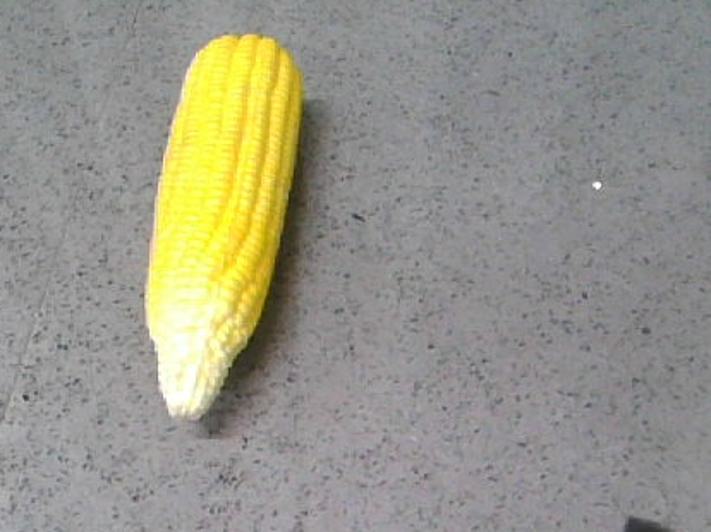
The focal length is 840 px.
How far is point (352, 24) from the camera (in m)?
0.44
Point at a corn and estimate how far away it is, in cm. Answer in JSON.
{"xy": [229, 163], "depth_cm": 31.5}
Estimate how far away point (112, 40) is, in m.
0.43
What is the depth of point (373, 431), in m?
0.30
